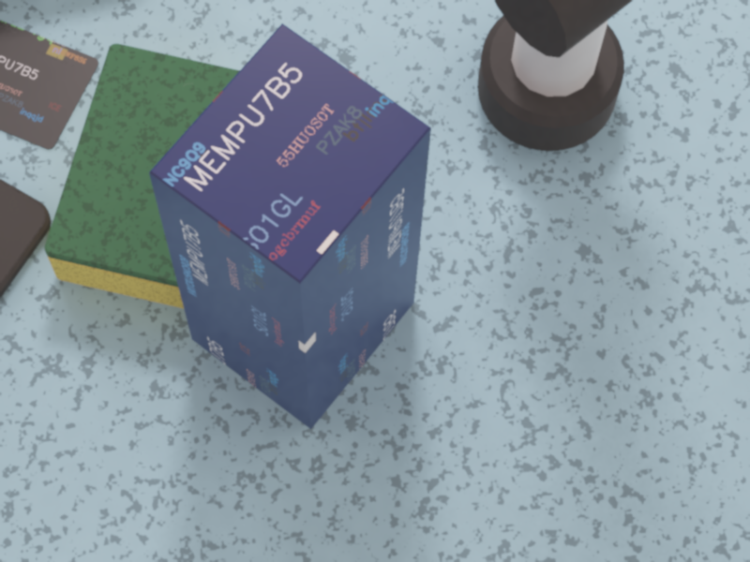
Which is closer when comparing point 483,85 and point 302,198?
point 302,198

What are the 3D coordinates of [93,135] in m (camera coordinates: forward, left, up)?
(0.861, 0.132, 0.068)

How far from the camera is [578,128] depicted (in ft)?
2.88

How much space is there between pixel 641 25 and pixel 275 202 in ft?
1.05

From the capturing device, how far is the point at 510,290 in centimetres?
87.5

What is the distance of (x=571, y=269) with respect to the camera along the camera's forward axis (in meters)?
0.88

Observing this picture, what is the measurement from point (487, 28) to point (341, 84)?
0.812 ft

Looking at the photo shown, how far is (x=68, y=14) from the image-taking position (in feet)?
3.03

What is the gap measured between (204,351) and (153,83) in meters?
0.13

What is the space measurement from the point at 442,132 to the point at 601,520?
8.11 inches

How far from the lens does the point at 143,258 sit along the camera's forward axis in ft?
2.75

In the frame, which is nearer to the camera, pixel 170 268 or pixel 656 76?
pixel 170 268

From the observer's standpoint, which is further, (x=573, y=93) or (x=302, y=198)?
(x=573, y=93)

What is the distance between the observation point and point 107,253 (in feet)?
2.76

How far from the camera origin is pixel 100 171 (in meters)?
0.85

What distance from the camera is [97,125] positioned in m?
0.86

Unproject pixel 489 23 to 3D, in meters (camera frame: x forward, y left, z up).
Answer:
(0.924, -0.058, 0.130)
